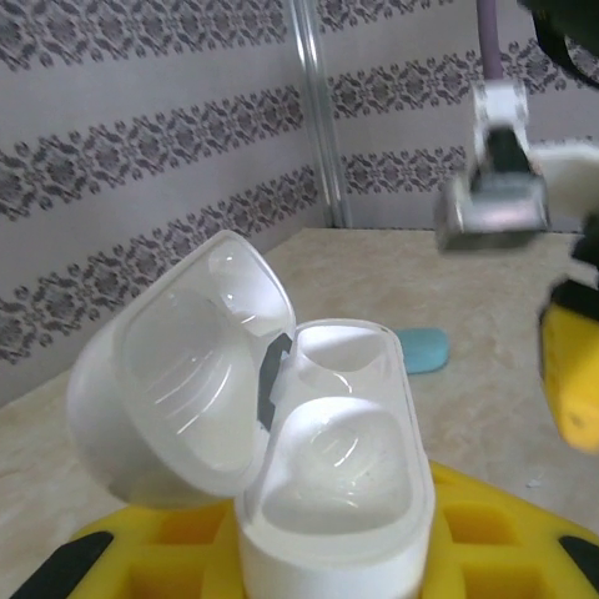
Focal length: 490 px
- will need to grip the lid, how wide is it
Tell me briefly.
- Something like 2.5 cm.
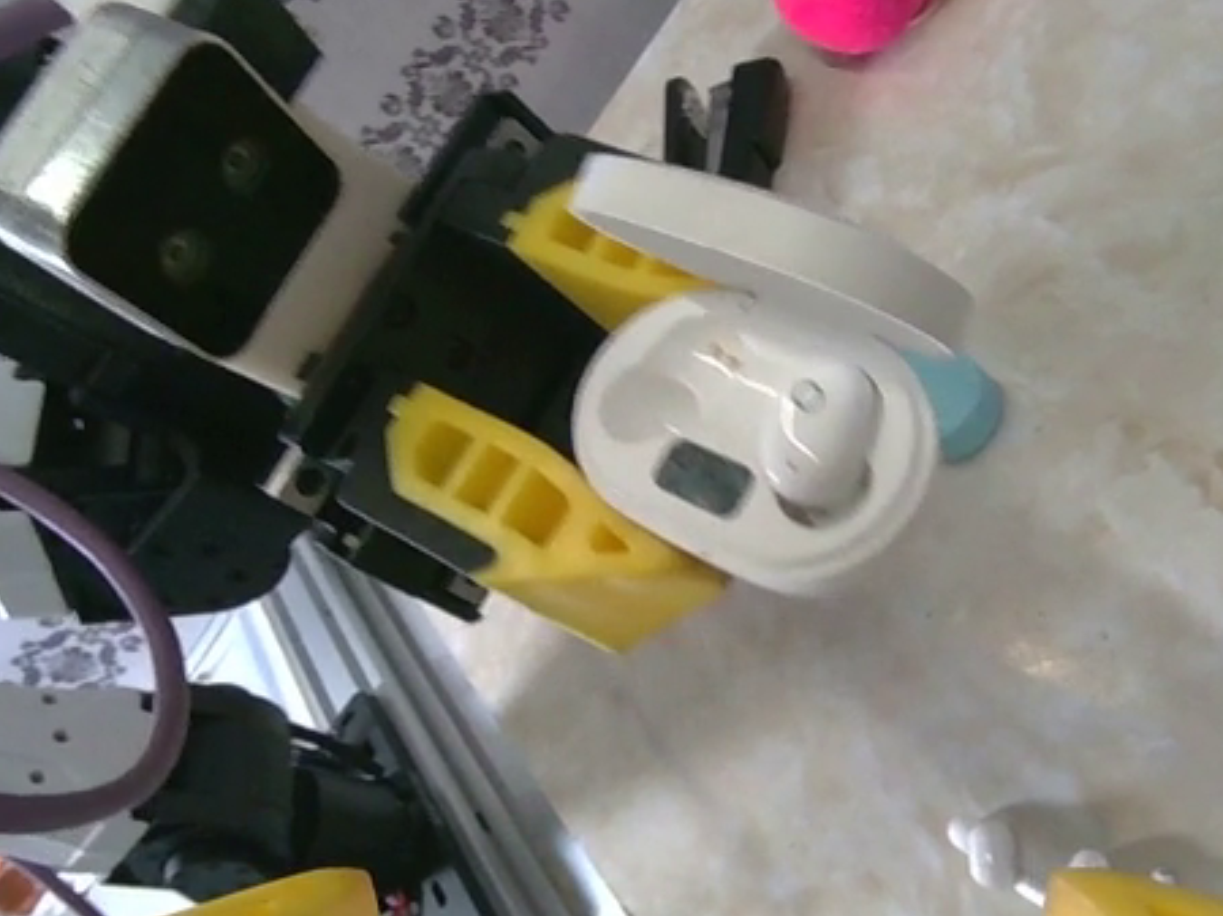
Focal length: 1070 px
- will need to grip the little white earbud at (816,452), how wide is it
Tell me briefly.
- Something like 1.4 cm.
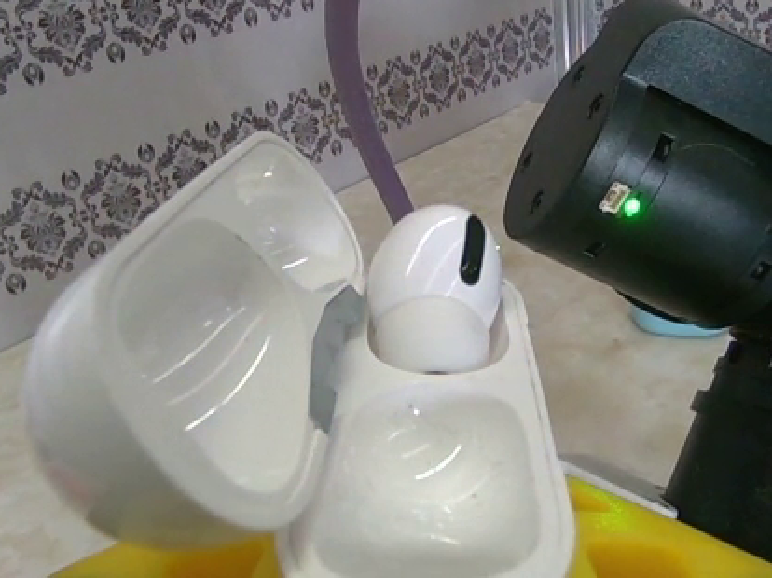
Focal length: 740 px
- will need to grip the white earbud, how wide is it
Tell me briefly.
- Something like 1.5 cm.
